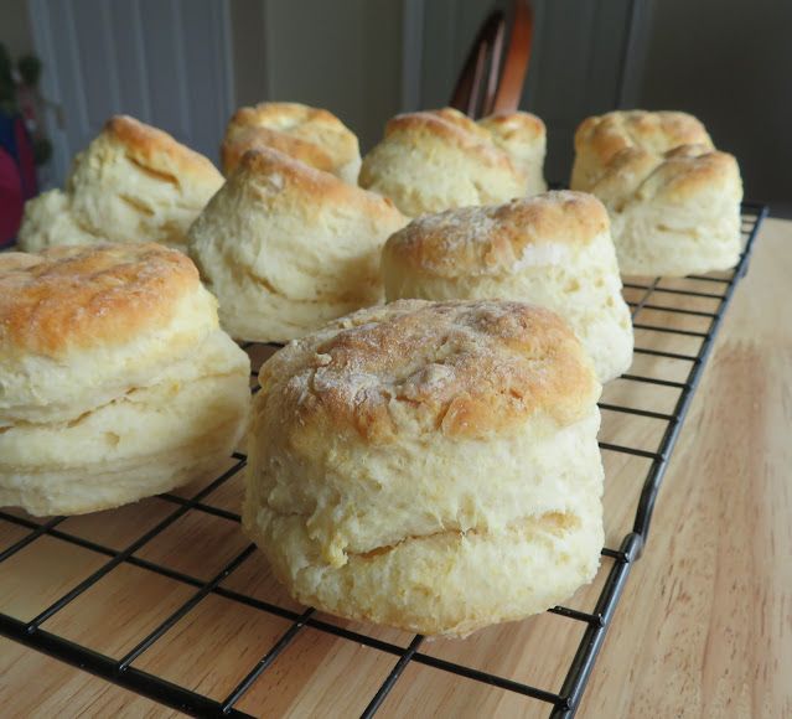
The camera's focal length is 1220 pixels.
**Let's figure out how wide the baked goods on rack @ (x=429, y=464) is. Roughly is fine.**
65 millimeters

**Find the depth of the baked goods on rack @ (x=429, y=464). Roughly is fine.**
217 millimeters

